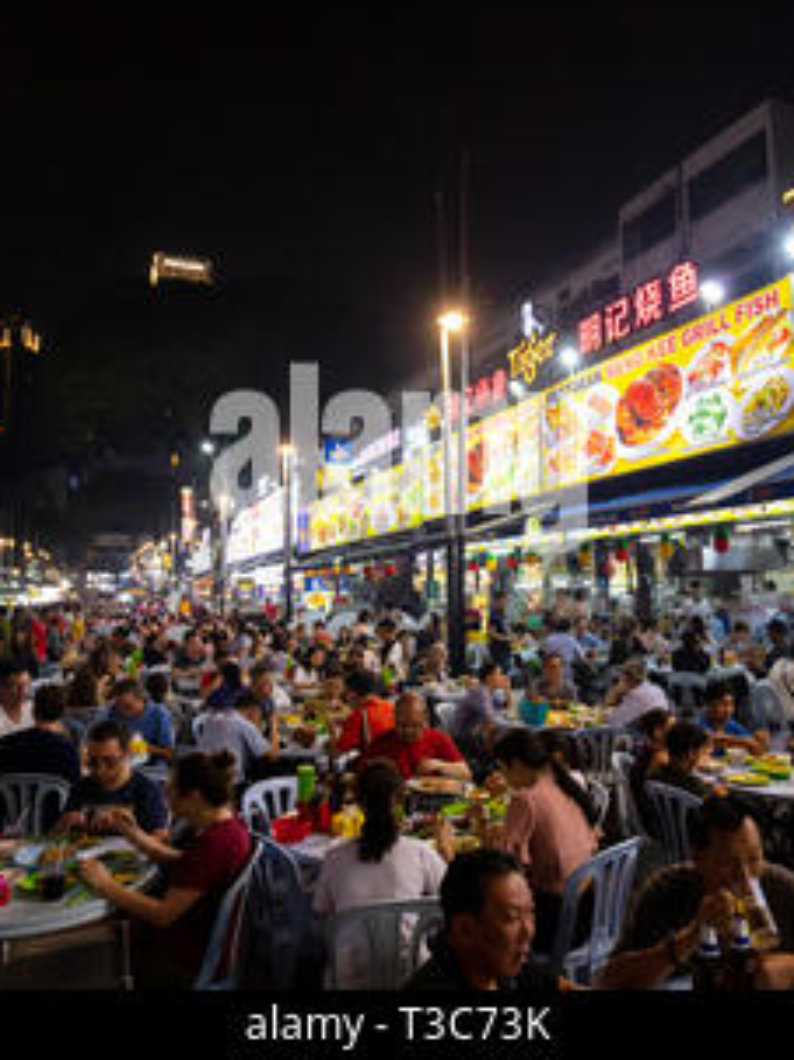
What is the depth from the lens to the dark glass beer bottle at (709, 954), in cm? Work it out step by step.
Edge pixels: (707, 925), (707, 991)
True size across the view ≈ 22.4 cm
Size in the image = 991 - 925 = 66 px
Focal length ≈ 790 px
Depth = focal length * true size / size in the image = 790 * 22.4 / 66 = 268.1 cm
